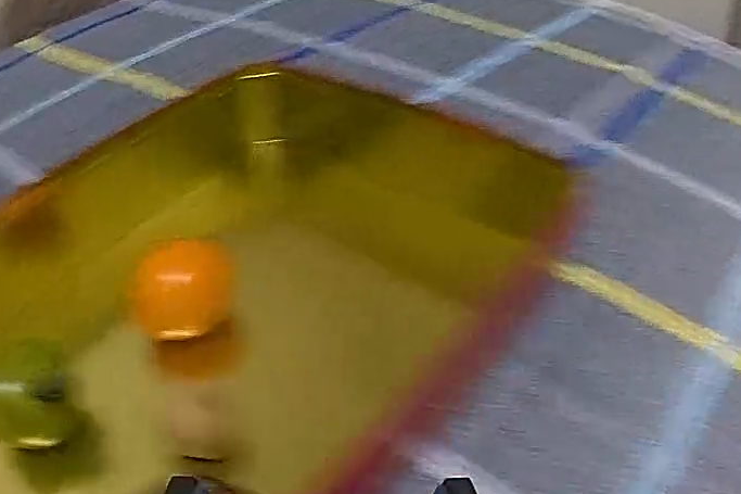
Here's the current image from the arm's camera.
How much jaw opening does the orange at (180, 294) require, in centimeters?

3.7 cm

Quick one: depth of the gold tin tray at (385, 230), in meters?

0.284 m

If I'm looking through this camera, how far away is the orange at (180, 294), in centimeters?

22.9 cm

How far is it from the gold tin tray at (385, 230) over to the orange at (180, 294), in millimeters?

99 mm

